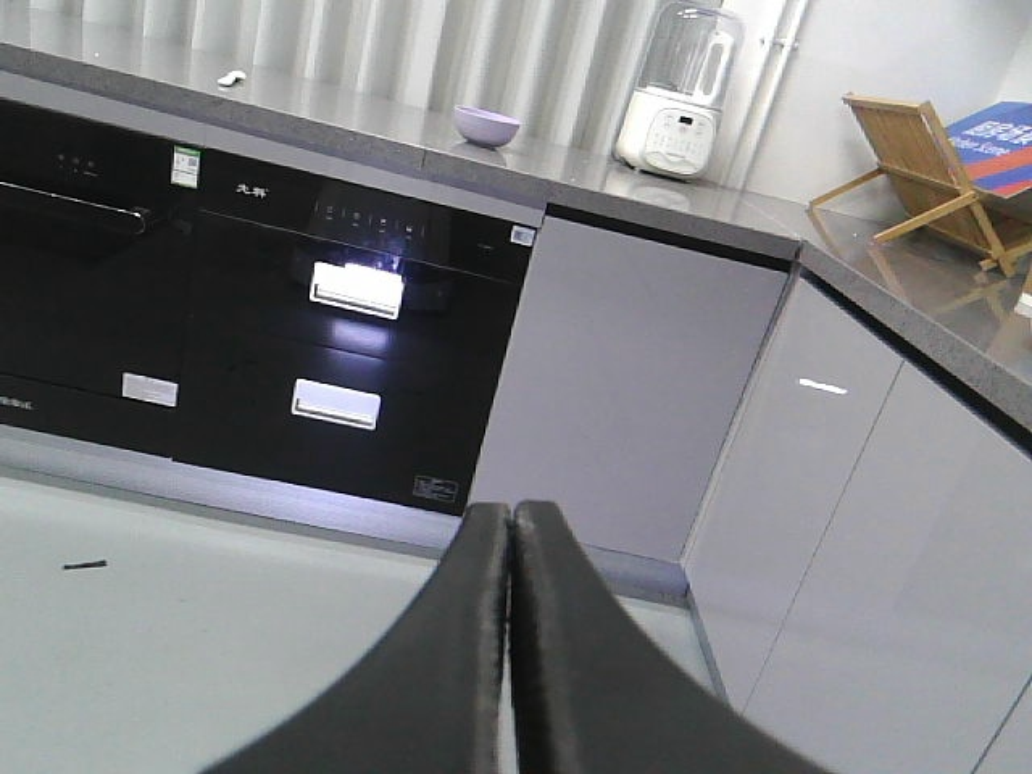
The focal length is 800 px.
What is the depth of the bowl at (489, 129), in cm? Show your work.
Real size ≈ 11.5 cm
Opposite edges: (456, 121), (514, 135)
Size in pixels = sqrt((514 - 456)^2 + (135 - 121)^2) = 60 px
Distance from the camera = focal length * real size / size in pixels = 800 * 11.5 / 60 = 153.3 cm
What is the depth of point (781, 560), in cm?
126.8
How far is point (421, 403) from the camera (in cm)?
159.3
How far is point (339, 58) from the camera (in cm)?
198.0
